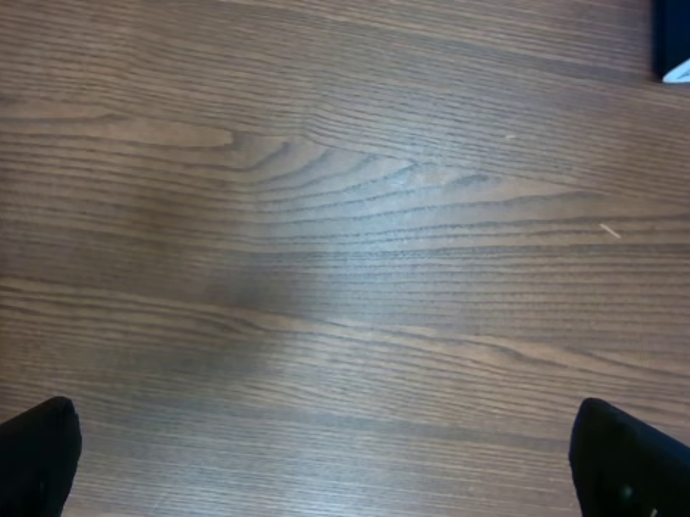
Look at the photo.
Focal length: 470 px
Going straight from the surface at (394,65) to the surface at (521,428) covers 29 centimetres.
The segment joining the surface at (493,313) and the surface at (148,477) has a length of 28 centimetres.
The depth at the surface at (385,138) is 34 centimetres.
By my estimate, the surface at (235,481) is 34 centimetres from the camera.
By my estimate, the surface at (148,477) is 33 centimetres from the camera.
